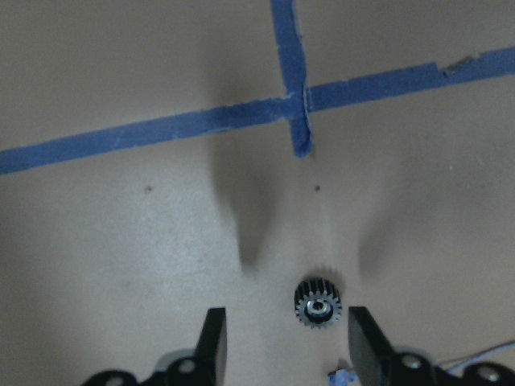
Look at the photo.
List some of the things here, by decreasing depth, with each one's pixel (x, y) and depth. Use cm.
black metal gear: [318, 304], 17.8 cm
blue tape: [291, 55], 14.7 cm
blue tape: [498, 63], 14.5 cm

